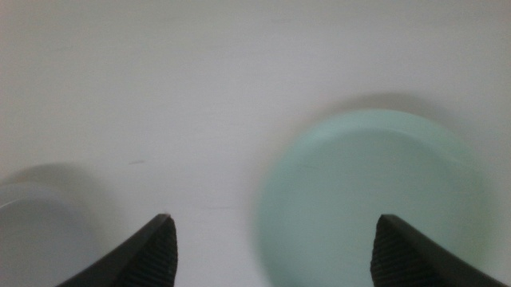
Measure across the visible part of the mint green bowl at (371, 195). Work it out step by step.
True span ≈ 18.5 cm
Edge pixels: (259, 197), (492, 197)
Span in pixels = 492 - 259 = 233 px
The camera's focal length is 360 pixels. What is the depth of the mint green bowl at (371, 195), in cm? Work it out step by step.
Depth = focal length · true span / span in pixels = 360 · 18.5 / 233 = 28.6 cm
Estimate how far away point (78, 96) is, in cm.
37.5
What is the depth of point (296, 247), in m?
0.304
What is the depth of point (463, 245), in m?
0.280
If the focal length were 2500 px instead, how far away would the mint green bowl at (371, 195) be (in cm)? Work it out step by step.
Depth = focal length · true span / span in pixels = 2500 · 18.5 / 233 = 198.5 cm
